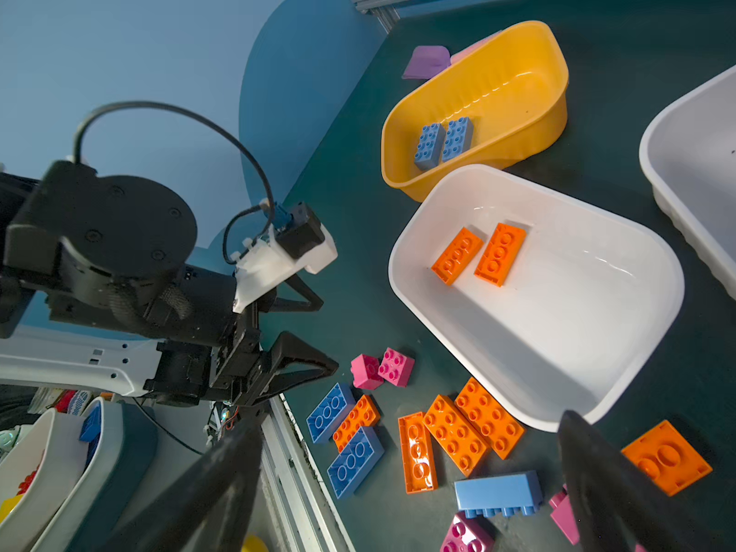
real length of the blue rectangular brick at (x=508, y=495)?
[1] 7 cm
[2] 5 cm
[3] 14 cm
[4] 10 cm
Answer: 1
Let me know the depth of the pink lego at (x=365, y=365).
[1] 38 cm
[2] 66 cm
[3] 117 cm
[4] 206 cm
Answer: 1
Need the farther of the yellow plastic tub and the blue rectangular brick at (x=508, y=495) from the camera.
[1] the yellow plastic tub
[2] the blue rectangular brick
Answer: 1
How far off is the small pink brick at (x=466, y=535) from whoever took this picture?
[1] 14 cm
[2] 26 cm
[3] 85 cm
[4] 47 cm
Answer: 2
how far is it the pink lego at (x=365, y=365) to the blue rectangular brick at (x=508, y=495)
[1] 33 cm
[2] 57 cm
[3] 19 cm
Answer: 3
